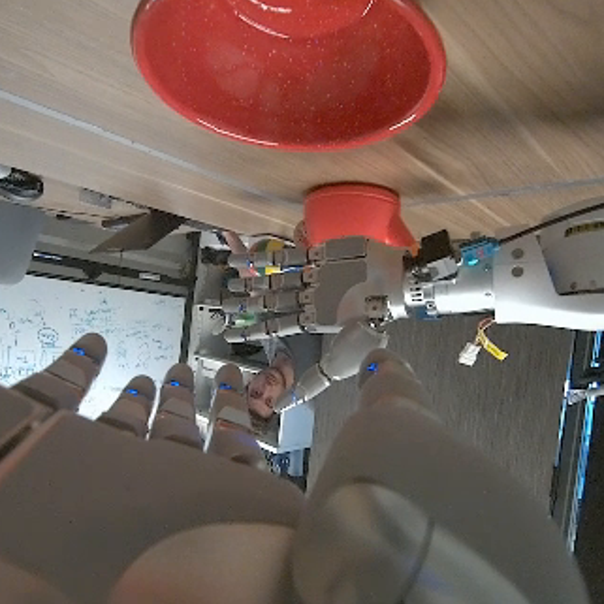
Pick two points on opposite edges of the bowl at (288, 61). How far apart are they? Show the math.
Real size ≈ 16.0 cm
Edges: (138, 71), (445, 71)
Apparent size = 445 - 138 = 307 px
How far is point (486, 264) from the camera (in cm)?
32.9
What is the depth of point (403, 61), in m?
0.225
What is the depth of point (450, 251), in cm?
32.2
